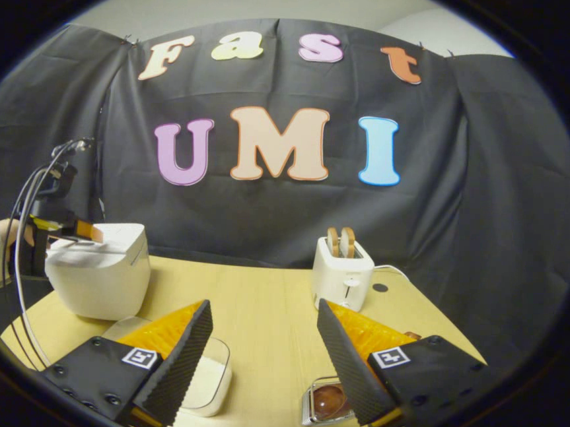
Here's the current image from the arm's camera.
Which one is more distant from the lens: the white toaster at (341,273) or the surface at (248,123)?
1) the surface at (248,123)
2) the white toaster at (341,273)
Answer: 1
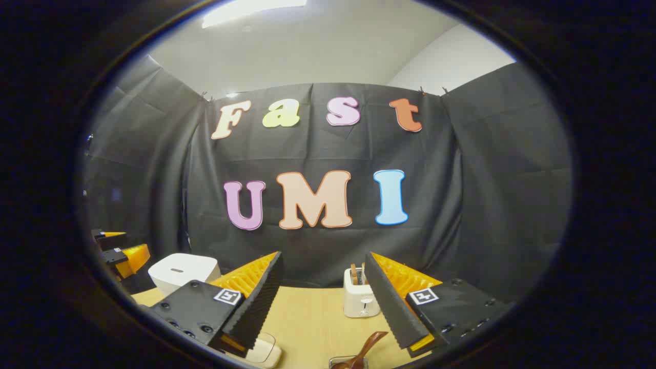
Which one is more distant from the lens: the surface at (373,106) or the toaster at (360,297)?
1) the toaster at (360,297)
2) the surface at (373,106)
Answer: 2
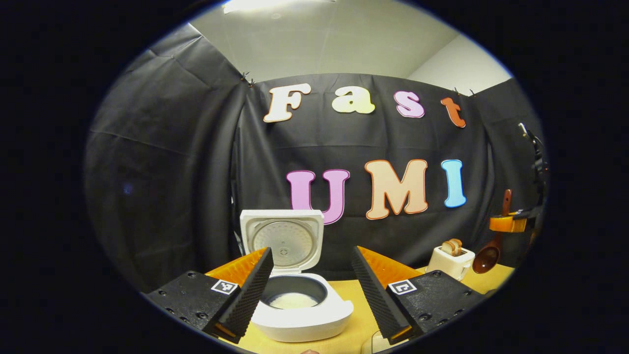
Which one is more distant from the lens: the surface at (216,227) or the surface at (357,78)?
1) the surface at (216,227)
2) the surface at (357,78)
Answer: 2
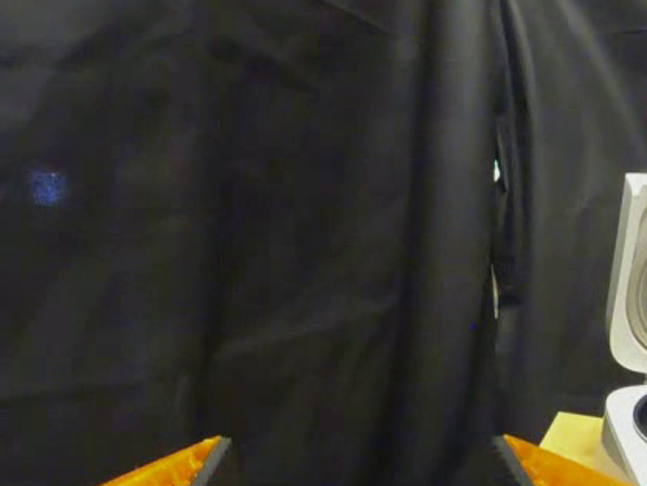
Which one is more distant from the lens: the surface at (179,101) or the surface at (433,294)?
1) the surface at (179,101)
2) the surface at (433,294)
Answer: 2
